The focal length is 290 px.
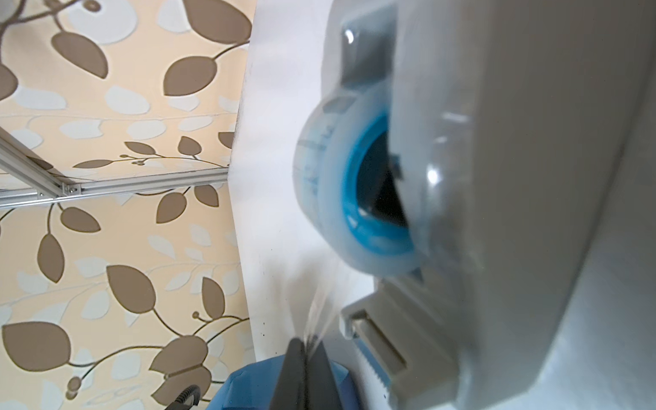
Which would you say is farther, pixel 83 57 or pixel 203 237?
pixel 203 237

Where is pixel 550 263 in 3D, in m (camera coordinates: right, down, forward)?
(0.053, 0.013, 0.074)

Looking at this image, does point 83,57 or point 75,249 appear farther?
point 75,249

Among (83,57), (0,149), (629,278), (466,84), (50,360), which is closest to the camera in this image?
(466,84)

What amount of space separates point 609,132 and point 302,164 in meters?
0.07

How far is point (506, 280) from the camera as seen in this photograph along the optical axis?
70mm

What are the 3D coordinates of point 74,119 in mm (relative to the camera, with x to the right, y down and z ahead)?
(-448, -141, 464)

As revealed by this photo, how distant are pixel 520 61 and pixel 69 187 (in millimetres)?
948

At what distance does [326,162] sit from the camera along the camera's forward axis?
6.2 cm

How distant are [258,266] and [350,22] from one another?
50.2 cm

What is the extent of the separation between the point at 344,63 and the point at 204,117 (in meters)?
0.57

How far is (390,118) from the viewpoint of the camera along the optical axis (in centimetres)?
6.2

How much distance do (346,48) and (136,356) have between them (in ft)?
2.90

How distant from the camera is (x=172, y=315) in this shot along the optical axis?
2.459 feet

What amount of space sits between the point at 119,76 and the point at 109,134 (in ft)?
0.59

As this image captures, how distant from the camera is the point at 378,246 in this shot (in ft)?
0.24

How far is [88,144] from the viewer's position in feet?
1.79

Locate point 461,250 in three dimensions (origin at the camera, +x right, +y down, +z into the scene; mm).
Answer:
(28, 9, 63)

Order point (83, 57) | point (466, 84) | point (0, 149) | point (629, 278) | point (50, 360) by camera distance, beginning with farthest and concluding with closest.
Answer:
point (50, 360), point (0, 149), point (83, 57), point (629, 278), point (466, 84)

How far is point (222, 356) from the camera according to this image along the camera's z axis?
77.5cm

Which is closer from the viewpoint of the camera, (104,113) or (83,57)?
(83,57)

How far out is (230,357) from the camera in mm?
783

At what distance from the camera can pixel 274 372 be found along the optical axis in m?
0.27
